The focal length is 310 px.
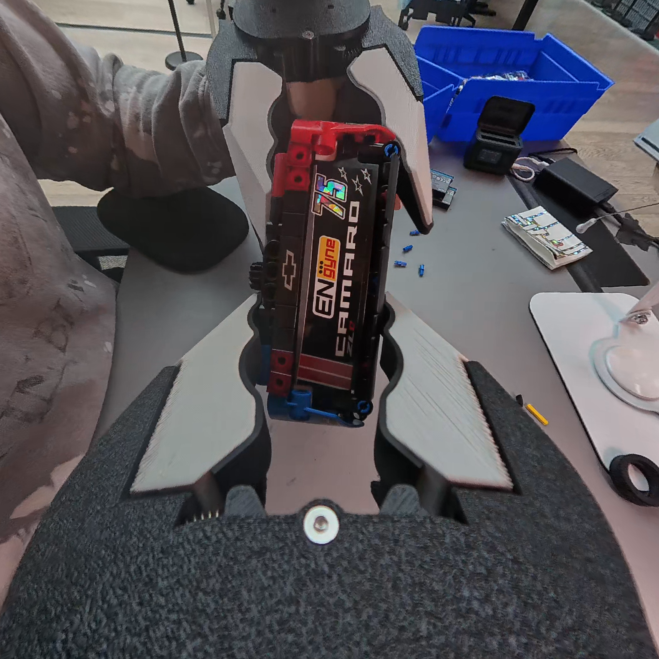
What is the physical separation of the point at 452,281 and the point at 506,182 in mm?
266

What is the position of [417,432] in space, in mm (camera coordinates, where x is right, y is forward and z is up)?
(20, 73, -24)

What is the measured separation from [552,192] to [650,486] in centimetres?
44.6

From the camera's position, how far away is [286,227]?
11.0 centimetres

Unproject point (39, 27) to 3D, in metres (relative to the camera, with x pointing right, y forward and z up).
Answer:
(-0.246, 0.255, 0.256)

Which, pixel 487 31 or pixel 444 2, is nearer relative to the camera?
pixel 487 31

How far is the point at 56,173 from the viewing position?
325 millimetres

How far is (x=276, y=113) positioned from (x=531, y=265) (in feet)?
1.366

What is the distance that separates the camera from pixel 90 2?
2330mm

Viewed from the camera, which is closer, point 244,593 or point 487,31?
point 244,593

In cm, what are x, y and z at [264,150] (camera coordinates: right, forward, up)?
(-3.0, 13.9, 8.1)

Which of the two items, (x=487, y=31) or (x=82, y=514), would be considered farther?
(x=487, y=31)

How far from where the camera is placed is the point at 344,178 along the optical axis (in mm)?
109

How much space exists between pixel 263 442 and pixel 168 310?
31.4 cm

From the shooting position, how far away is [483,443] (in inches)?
2.77

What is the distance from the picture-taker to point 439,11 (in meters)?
1.936

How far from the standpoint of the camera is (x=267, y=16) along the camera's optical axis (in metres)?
0.157

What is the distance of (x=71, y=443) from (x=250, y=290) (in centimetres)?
21.3

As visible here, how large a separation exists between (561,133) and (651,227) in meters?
1.617

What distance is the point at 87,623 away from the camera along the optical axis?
4.1 cm

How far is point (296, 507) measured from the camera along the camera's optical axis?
10.19 inches

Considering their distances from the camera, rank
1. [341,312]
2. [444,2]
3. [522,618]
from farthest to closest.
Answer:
[444,2] → [341,312] → [522,618]

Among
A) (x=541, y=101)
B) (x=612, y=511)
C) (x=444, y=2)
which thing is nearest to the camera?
(x=612, y=511)
